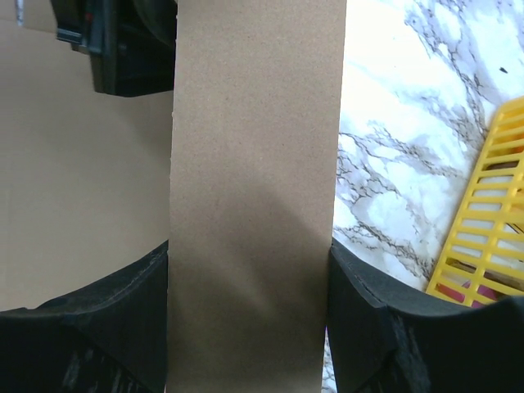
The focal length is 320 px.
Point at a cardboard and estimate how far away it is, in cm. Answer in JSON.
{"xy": [259, 69], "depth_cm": 10.9}
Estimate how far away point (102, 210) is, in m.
0.276
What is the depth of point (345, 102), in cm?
31.5
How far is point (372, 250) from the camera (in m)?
0.334
